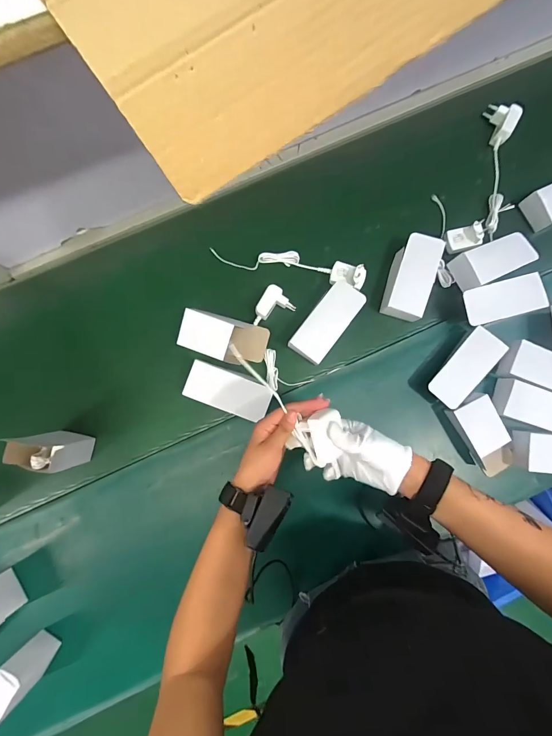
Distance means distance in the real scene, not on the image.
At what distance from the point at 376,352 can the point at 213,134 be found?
0.50 meters

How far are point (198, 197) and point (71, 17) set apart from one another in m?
0.11

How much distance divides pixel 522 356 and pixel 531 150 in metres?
0.41

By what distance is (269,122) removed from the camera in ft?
0.57

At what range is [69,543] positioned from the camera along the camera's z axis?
0.60 meters

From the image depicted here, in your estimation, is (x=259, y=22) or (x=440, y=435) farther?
(x=440, y=435)

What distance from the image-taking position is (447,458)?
58.8cm

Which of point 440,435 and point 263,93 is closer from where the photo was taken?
point 263,93

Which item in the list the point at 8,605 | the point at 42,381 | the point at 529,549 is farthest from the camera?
the point at 42,381

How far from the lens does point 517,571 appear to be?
0.34 m

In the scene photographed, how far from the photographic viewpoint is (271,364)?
595mm

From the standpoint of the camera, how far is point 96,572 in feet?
1.99

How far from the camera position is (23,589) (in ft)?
1.87

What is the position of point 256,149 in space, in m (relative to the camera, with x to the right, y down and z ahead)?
(-0.010, -0.113, 0.173)

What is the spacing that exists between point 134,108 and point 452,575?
60.6 cm

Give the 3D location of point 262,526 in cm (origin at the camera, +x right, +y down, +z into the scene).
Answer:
(-1.4, 17.5, 36.2)

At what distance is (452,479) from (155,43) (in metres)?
0.44

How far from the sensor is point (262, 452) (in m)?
0.41

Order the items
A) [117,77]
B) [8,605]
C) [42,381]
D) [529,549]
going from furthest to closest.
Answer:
[42,381] → [8,605] → [529,549] → [117,77]

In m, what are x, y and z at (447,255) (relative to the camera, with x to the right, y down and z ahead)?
(0.315, -0.205, 0.603)

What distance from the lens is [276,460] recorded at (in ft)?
1.33

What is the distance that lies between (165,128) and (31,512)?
684 mm

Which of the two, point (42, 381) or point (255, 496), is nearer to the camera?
point (255, 496)
